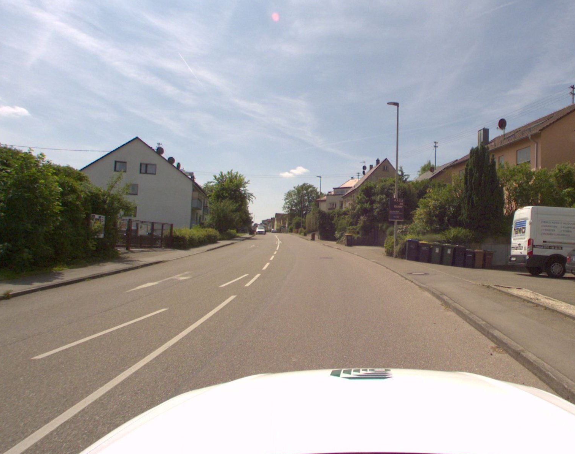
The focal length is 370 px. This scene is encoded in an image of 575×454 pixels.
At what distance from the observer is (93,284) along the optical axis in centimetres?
1296

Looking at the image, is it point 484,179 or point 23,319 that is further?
point 484,179

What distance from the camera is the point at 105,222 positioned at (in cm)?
1905

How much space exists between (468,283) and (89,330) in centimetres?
867

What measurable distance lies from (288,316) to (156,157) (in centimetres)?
4592

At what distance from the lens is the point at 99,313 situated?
837 centimetres

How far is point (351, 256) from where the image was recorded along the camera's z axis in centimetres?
2232

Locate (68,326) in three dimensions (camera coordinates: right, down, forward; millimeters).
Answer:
(-3738, 1730, 7346)

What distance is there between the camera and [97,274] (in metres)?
14.6

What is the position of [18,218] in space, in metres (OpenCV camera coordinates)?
(-8.31, -0.26, 13.58)

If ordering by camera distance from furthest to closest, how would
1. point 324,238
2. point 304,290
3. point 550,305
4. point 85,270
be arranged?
point 324,238 > point 85,270 > point 304,290 > point 550,305

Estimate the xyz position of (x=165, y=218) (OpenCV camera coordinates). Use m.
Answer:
(-14.22, -1.05, 48.89)

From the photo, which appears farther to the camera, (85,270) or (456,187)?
(456,187)

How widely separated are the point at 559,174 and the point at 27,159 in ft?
85.9

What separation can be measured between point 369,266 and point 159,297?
8972 millimetres

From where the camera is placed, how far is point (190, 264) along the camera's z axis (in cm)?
1936

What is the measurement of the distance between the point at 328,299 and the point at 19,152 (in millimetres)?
14871

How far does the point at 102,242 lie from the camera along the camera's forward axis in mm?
18682

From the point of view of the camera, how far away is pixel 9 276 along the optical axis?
1272 cm

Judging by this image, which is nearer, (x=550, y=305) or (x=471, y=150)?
(x=550, y=305)

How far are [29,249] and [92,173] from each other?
37.1 metres

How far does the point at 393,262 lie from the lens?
17020 millimetres

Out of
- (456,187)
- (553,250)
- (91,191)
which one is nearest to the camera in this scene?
(553,250)
